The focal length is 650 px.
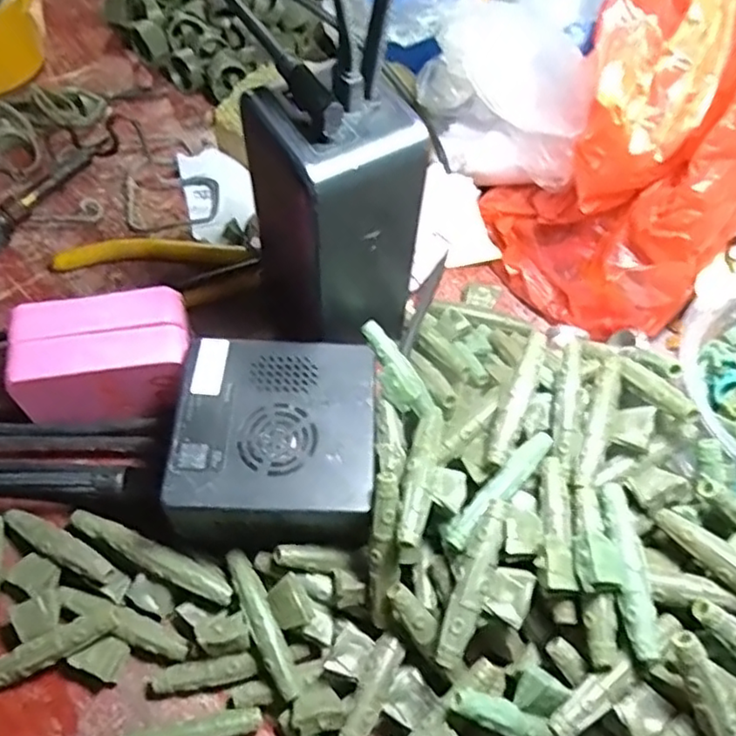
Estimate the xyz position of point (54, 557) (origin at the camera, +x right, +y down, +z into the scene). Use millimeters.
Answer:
(-121, 73, 251)

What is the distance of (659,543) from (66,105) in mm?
410

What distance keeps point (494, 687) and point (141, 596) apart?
0.441 feet

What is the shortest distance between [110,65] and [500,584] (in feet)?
1.383

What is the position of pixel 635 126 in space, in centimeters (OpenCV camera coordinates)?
(9.3, -8.4, 22.7)

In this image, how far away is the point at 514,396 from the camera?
0.242 meters

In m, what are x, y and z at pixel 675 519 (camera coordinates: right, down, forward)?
(0.107, 0.053, 0.226)

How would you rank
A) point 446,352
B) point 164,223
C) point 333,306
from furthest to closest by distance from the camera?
point 164,223, point 446,352, point 333,306

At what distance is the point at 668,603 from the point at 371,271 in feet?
0.518

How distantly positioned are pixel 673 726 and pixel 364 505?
0.389 ft

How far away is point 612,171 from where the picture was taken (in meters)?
0.239

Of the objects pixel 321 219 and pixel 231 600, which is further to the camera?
pixel 231 600

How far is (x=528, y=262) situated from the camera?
337mm

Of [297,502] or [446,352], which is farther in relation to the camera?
[446,352]

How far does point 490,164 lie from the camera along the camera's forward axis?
34.8cm

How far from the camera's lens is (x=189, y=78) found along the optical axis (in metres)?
0.417

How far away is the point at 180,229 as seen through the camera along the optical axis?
14.12 inches

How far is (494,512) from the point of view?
22.5 cm

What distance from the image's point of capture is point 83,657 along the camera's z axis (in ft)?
0.774

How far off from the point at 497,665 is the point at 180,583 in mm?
119

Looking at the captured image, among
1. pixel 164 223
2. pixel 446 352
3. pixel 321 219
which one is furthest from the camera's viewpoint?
pixel 164 223

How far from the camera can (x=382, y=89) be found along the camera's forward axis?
221 mm
